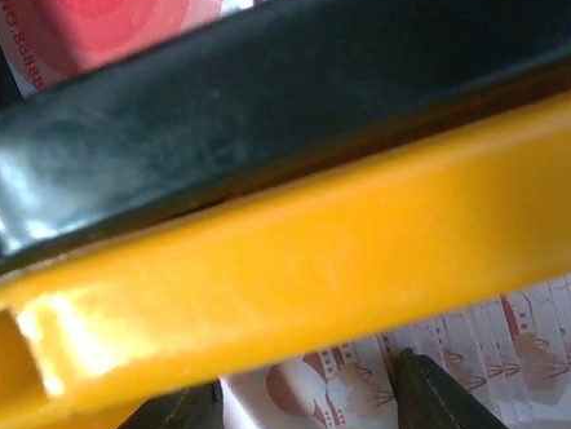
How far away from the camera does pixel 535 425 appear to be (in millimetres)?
92

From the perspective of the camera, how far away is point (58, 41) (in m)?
0.10

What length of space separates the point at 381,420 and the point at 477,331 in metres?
0.03

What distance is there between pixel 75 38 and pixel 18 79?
1.5 centimetres

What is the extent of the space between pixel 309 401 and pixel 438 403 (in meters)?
0.03

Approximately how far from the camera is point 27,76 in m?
0.10

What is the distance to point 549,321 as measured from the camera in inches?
3.49

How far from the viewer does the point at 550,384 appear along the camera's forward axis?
9.1 centimetres

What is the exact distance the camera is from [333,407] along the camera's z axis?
9.9cm

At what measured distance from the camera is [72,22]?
0.10m

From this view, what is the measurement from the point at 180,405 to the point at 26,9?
0.08 m

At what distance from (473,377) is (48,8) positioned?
10.8cm

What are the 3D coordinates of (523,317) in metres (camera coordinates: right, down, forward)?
(0.043, 0.018, 0.089)

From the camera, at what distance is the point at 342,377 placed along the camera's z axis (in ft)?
0.32

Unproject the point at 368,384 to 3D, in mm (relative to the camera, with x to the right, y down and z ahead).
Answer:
(16, 33, 97)

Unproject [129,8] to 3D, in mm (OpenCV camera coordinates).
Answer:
(-30, -40, 98)

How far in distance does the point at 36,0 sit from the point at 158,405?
8.1 centimetres

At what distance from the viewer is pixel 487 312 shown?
0.09 metres
